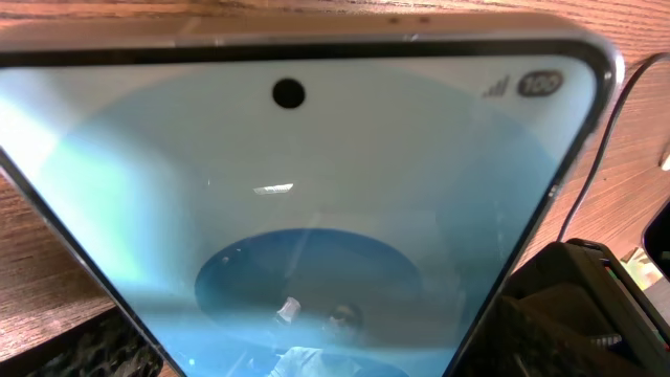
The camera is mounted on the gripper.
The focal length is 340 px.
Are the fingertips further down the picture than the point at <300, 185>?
Yes.
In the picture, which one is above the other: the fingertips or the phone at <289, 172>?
The phone at <289, 172> appears above the fingertips in the picture.
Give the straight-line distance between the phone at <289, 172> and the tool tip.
59 millimeters, roughly.
